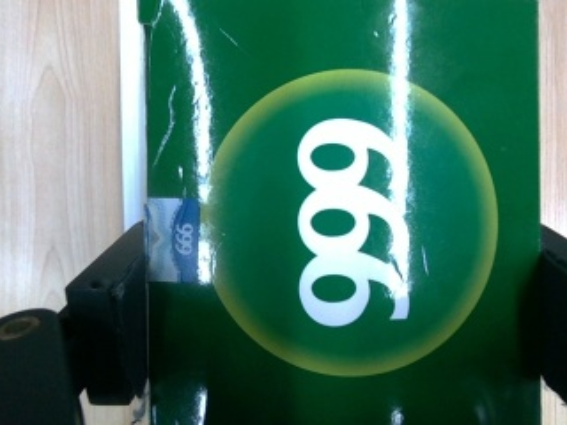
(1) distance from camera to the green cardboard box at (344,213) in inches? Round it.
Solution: 3 inches
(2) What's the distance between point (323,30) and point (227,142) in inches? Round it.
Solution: 1 inch
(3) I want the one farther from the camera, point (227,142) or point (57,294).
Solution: point (57,294)
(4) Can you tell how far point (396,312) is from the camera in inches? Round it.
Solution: 3 inches
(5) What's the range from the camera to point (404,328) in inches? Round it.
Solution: 3 inches
